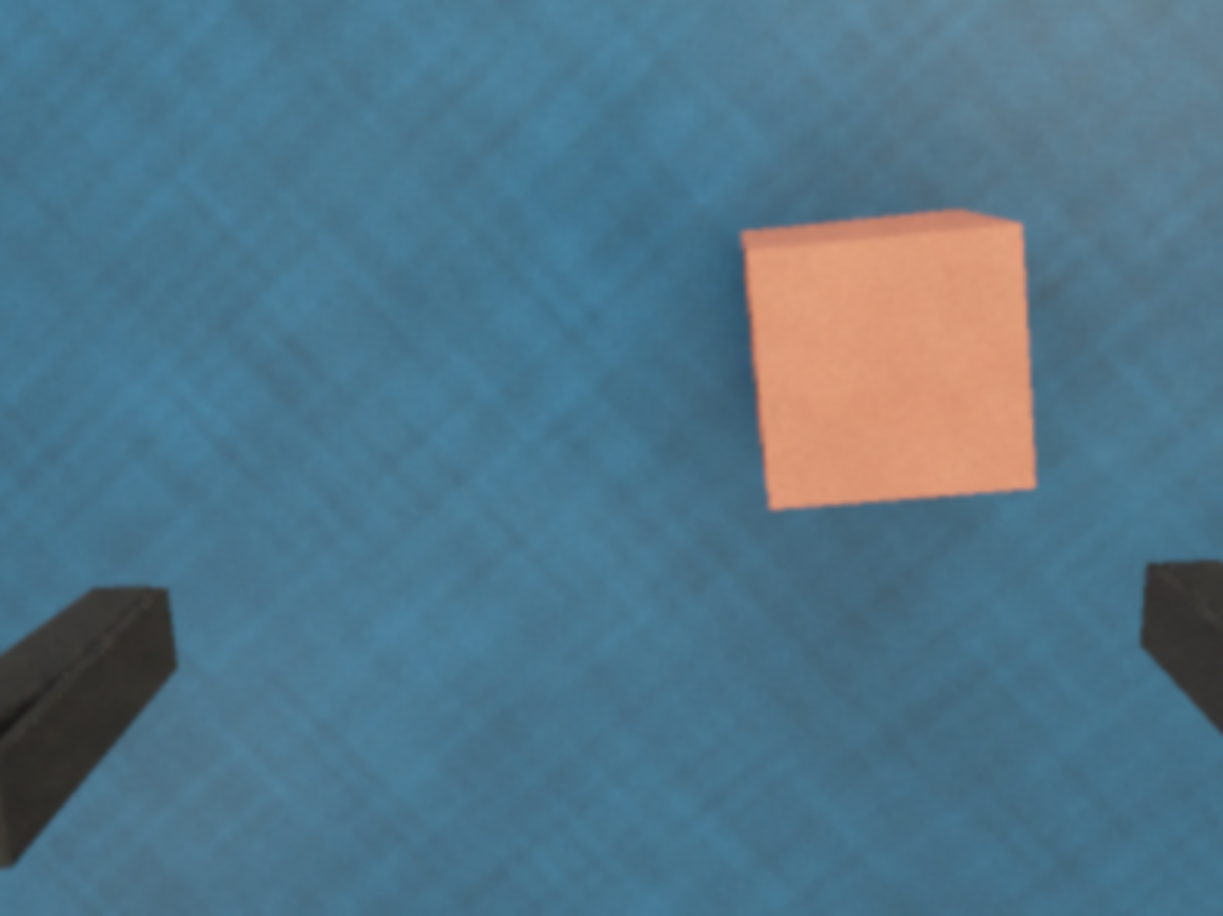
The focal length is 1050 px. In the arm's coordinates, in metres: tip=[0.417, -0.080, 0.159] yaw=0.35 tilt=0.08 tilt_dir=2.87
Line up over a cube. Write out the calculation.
Cube: at (889, 358)
Spot straight below the gripper: (680, 444)
Gap right in the picture ≈ 0.029 m
Gap up in the picture ≈ 0.022 m
Picture right, in the arm's axes = (cos(yaw), sin(yaw)) = (cos(0.35), sin(0.35)) = (0.939, 0.343)
Picture up, in the arm's axes = (-sin(yaw), cos(yaw)) = (-0.343, 0.939)
Move = gap right · picture right + gap up · picture up = 0.029 · (0.939, 0.343) + 0.022 · (-0.343, 0.939) = (0.020, 0.031) m
Goal = tip + move = (0.417, -0.080) + (0.020, 0.031) = (0.437, -0.049) m
Length of the move = √(0.020² + 0.031²) = 0.037 m
Lined up before the move (within 0.02 m)? 0.037 ≥ 0.02, so no
